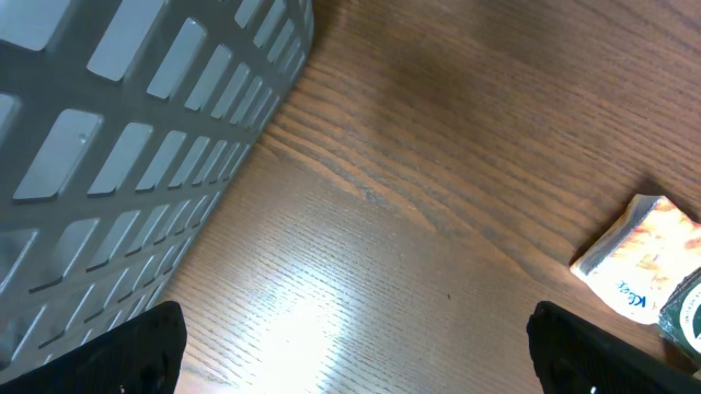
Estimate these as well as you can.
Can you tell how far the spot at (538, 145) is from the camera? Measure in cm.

26.0 centimetres

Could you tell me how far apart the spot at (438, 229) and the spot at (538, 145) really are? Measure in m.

0.096 metres

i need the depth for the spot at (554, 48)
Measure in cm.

25.7 centimetres

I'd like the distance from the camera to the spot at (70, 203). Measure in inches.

4.0 inches

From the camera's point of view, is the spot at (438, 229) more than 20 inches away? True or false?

false

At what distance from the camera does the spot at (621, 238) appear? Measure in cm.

23.3 centimetres

